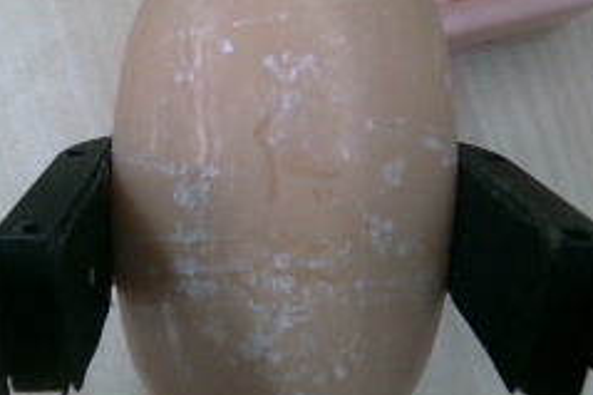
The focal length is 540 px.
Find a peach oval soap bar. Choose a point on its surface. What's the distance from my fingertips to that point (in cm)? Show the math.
Where the fingertips would meet: at (265, 165), depth ≈ 11.2 cm
Peach oval soap bar: at (286, 145), depth ≈ 6.9 cm
Forward = object depth - fingertip depth = 6.9 - 11.2 = -4.3 cm
Right of the fingertips ≈ -0.1 cm
Down from the fingertips ≈ -0.5 cm
Straight-line distance = sqrt(forward^2 + right^2 + down^2) = sqrt((-4.3)^2 + (-0.1)^2 + (-0.5)^2) = 4.3 cm
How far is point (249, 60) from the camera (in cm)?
7.0
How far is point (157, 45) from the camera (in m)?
0.075
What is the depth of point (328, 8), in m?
0.070
